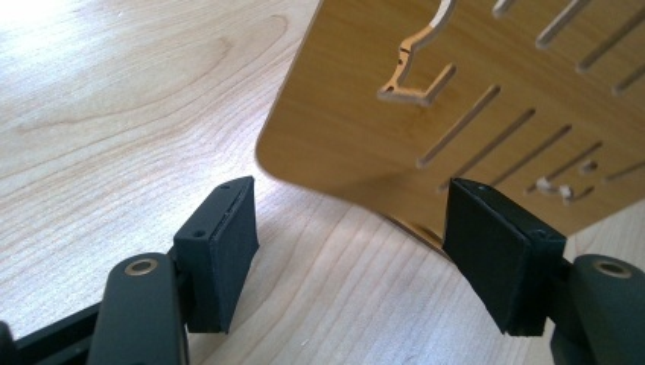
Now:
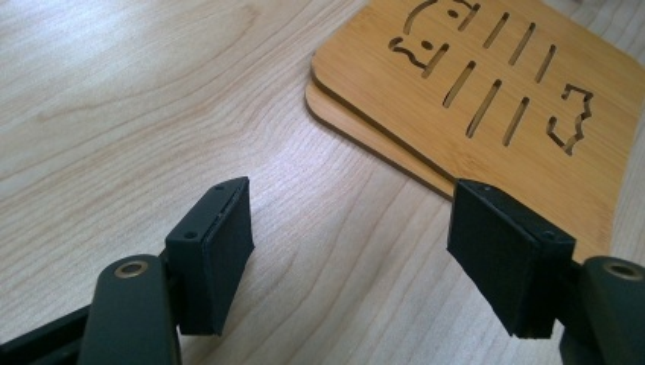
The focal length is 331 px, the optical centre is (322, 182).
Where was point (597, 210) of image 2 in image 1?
hidden
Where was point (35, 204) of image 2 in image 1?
[15, 211]
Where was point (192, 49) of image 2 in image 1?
[170, 74]
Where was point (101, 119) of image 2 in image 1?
[81, 133]
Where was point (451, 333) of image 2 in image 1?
[385, 328]
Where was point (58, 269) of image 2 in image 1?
[38, 272]
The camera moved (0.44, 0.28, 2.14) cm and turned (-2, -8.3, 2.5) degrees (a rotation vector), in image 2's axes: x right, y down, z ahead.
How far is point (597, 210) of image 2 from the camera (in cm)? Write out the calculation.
Match in image 1: hidden, so can't triangulate
Depth by eye ≈ 13.4 cm
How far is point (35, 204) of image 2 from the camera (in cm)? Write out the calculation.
Match in image 1: (15, 211)
Lens distortion: small
With the camera's turn undone = (15, 211) rotated by (2, 8.3, -2.5) degrees = (96, 208)
Shift in x = 96 - 35 = 61 px
Pixels from centre = 96 - 322 = -226 px
Depth = (focal length × move right - pixels from centre × move ahead) / shift = (331 × 0.44 - (-226) × 2.14) / 61 = (145.64 - (-483.64)) / 61 = 629.28 / 61 = 10.3 cm
